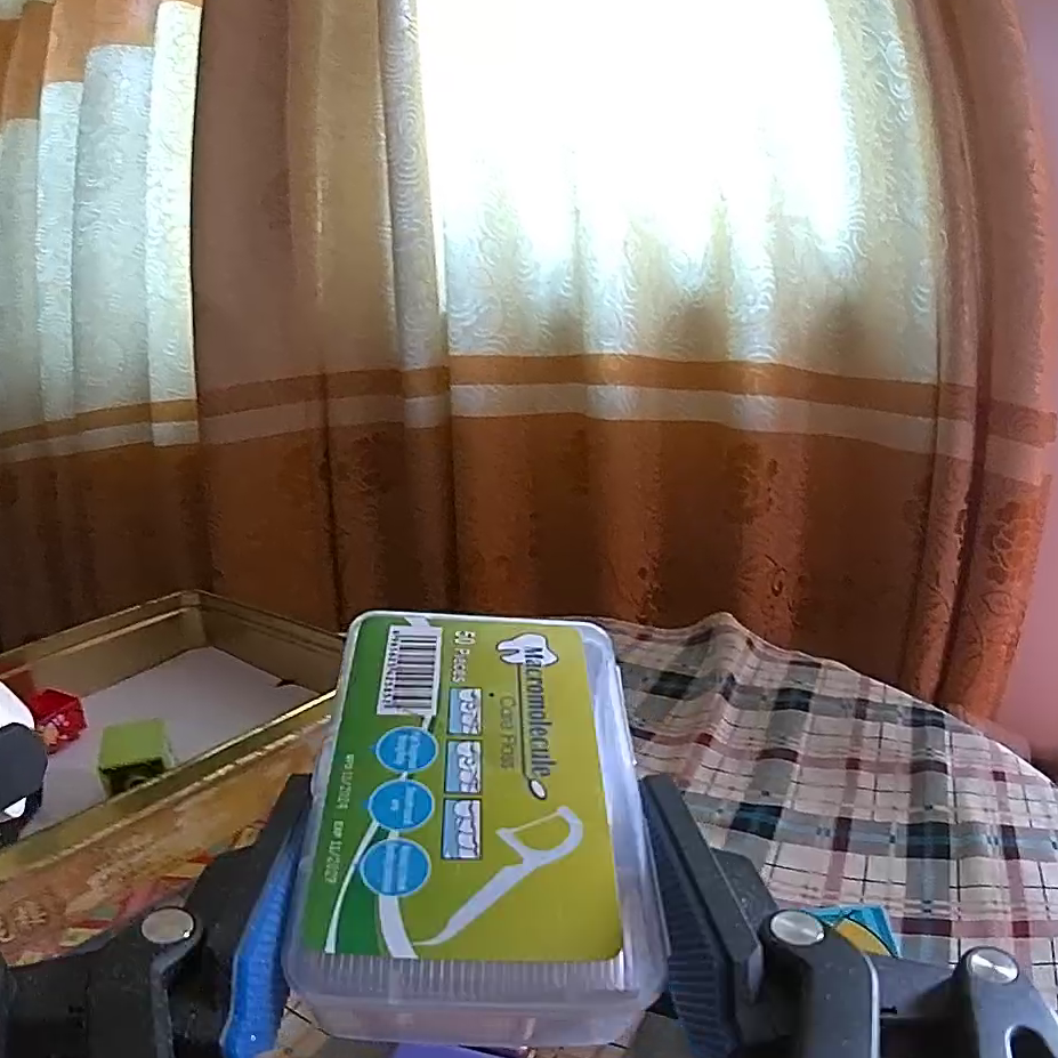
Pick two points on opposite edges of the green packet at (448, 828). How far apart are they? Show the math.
Real size ≈ 4.9 cm
Endpoints: (312, 821), (643, 839)
Size in pixels = √((643 − 312)² + (839 − 821)²) = 331 px
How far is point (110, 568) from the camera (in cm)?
107.2
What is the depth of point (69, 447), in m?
1.043
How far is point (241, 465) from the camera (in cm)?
78.2
